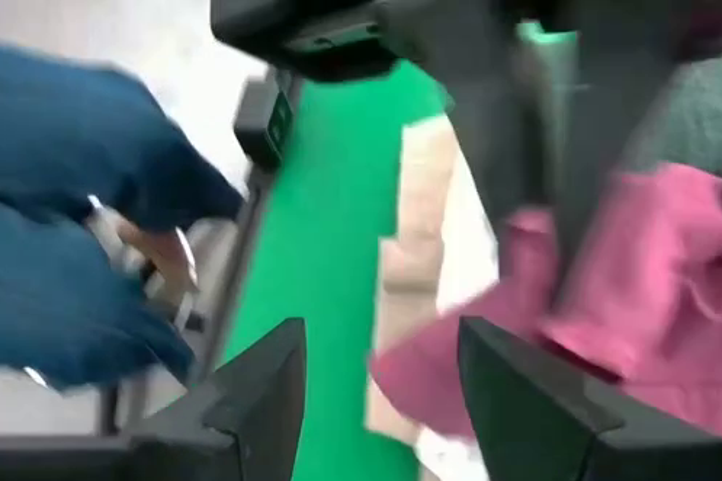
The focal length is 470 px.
[request] What's the camera depth reading for the cloth at 699,314? Answer in a sentence.
[reply] In this image, the depth of the cloth at 699,314 is roughly 17.4cm.
[request] For the cloth at 699,314, what's the left/right correction for the gripper? Answer in a sentence.
[reply] The TCP must translate sideways to align with the cloth at 699,314, by 12.3cm right.
